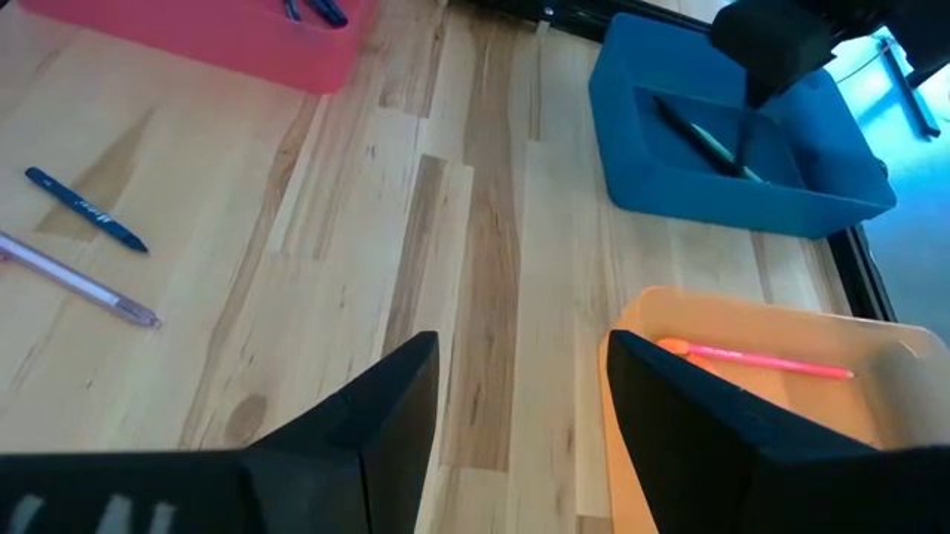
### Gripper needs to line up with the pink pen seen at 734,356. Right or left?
right

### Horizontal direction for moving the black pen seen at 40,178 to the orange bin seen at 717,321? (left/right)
right

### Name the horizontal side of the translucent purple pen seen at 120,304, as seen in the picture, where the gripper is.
right

